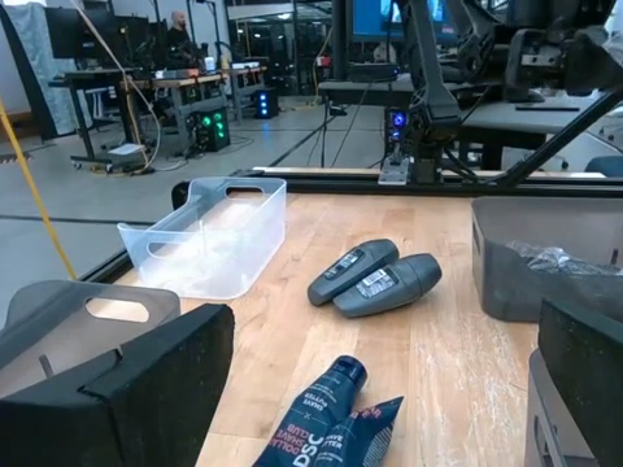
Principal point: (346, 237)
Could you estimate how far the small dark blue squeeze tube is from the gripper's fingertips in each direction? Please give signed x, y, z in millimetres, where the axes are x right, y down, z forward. (-27, 95, 170)
